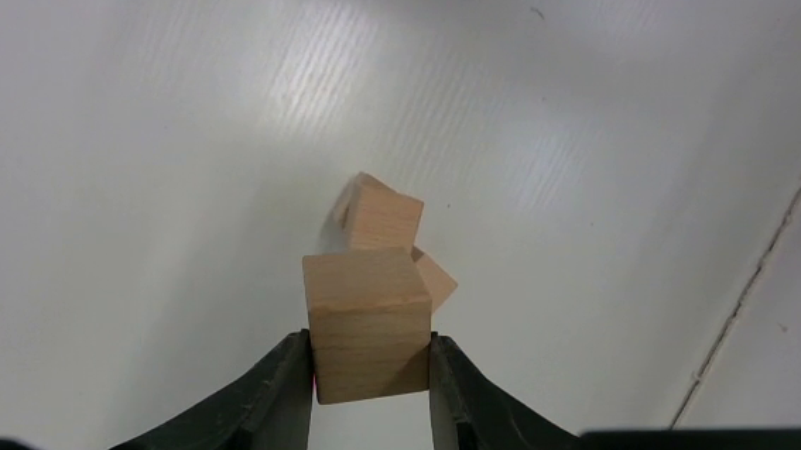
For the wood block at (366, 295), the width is 3 cm.
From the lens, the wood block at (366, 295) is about 14 cm away.
